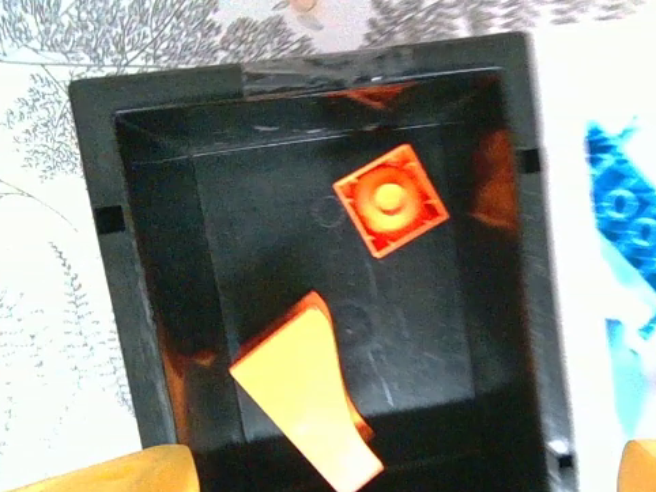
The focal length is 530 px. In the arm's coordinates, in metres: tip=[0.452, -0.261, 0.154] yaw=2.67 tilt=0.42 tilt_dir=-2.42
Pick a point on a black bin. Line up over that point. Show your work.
Black bin: pixel (131, 286)
Spot straight below the gripper: (354, 337)
Offset right in the image ~ -0.062 m
Offset up in the image ~ 0.030 m
Image right, in the arm's axes = (cos(yaw), sin(yaw)) = (cos(2.67), sin(2.67)) = (-0.891, 0.454)
Image up, in the arm's axes = (-sin(yaw), cos(yaw)) = (-0.454, -0.891)
Move = offset right * image right + offset up * image up = -0.062 * (-0.891, 0.454) + 0.030 * (-0.454, -0.891) = (0.042, -0.055) m
Goal = tip + move = (0.452, -0.261) + (0.042, -0.055) = (0.494, -0.316) m
Distance to move = sqrt(0.042**2 + (-0.055)**2) = 0.069 m
Lined up already (within 0.02 m)? 0.069 >= 0.02, so no
